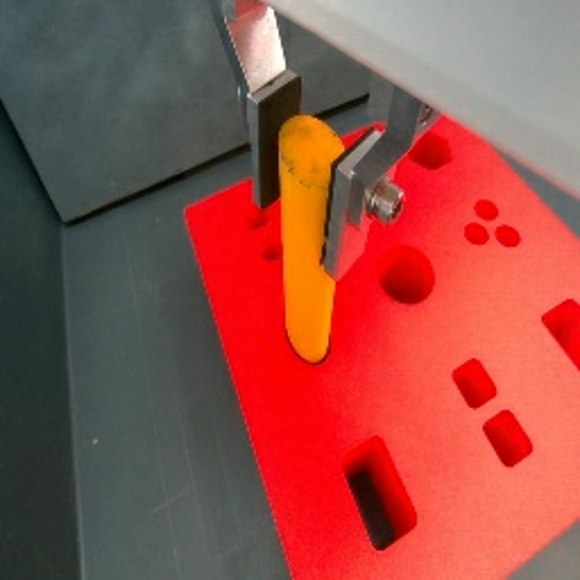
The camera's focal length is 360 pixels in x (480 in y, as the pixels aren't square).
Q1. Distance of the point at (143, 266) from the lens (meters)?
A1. 0.302 m.

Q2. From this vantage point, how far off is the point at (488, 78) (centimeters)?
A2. 5.9 cm.

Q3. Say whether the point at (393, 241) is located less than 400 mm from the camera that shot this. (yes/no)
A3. Yes.

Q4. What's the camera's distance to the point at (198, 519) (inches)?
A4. 8.4 in.

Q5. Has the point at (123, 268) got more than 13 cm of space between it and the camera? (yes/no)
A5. Yes.

